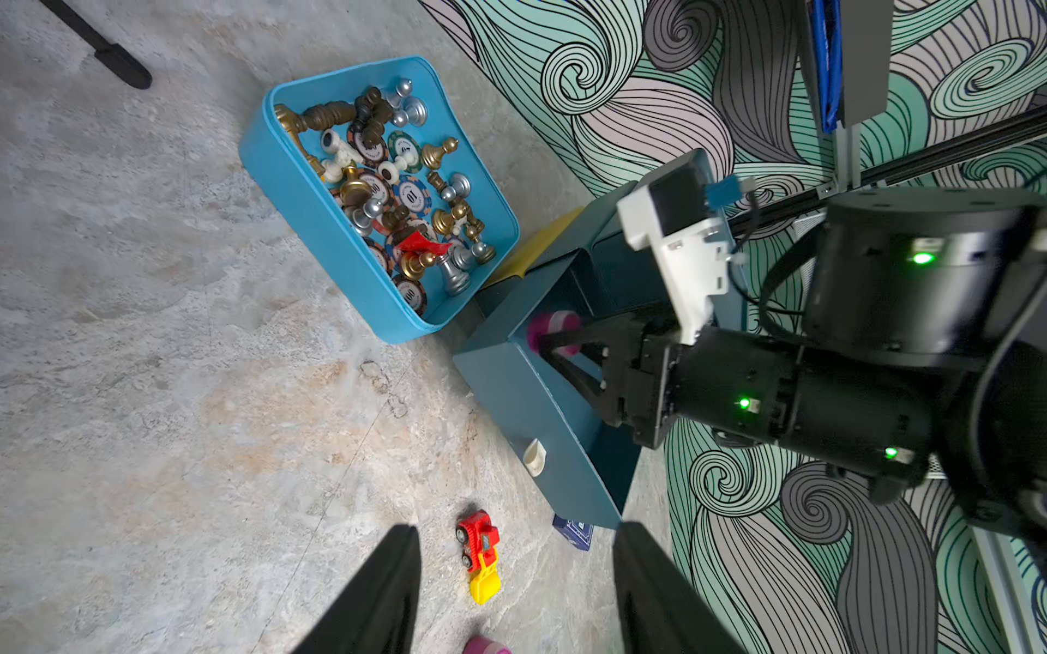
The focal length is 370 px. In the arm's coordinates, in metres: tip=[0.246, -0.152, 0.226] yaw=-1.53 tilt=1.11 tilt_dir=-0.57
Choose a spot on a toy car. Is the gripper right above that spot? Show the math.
Toy car: pixel (474, 532)
Where the gripper would land: (254, 504)
Offset right in the image ≈ 0.173 m
Offset up in the image ≈ -0.029 m
Image right, in the arm's axes = (cos(yaw), sin(yaw)) = (cos(-1.53), sin(-1.53)) = (0.041, -0.999)
Image up, in the arm's axes = (-sin(yaw), cos(yaw)) = (0.999, 0.041)
Move = offset right * image right + offset up * image up = 0.173 * (0.041, -0.999) + (-0.029) * (0.999, 0.041) = (-0.022, -0.174) m
New position = tip + move = (0.246, -0.152) + (-0.022, -0.174) = (0.224, -0.326) m
Length of the move = sqrt((-0.022)^2 + (-0.174)^2) = 0.175 m
Lined up (within 0.02 m)? 0.175 >= 0.02, so no
